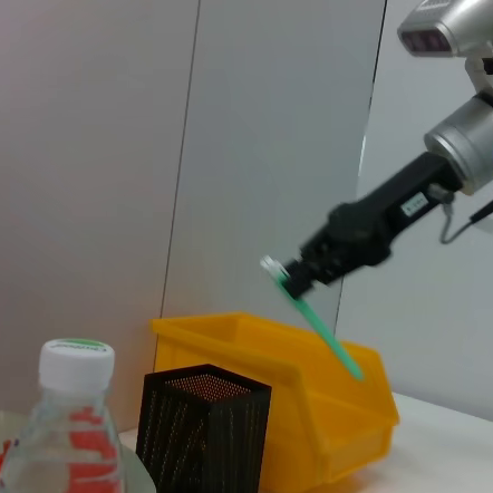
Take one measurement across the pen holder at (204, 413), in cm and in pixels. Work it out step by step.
Actual size ≈ 9.6 cm
Edges: (137, 442), (261, 458)
Size in the image = sqrt((261 - 137)^2 + (458 - 442)^2) = 125 px
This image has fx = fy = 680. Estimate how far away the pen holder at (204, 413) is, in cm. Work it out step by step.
Depth = focal length * actual size / size in the image = 680 * 9.6 / 125 = 52.2 cm
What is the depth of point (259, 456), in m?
0.536
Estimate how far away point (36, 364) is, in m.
0.587
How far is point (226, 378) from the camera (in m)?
0.563
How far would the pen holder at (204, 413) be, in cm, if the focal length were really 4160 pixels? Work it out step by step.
Depth = focal length * actual size / size in the image = 4160 * 9.6 / 125 = 319.5 cm
